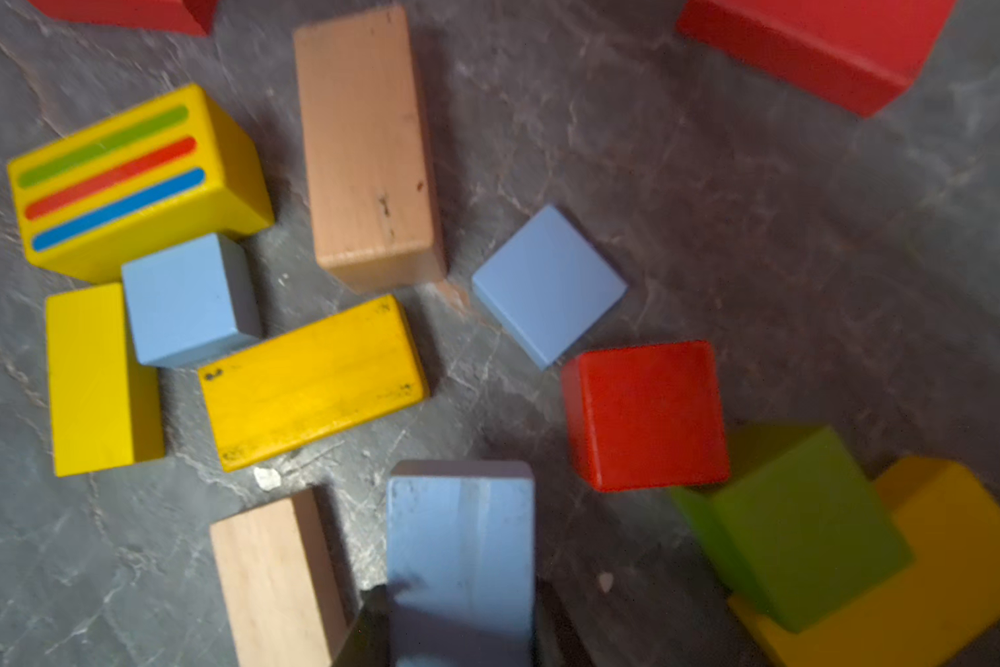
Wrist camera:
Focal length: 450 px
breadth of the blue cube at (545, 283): 3.0cm
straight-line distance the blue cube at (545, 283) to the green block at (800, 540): 7.6cm
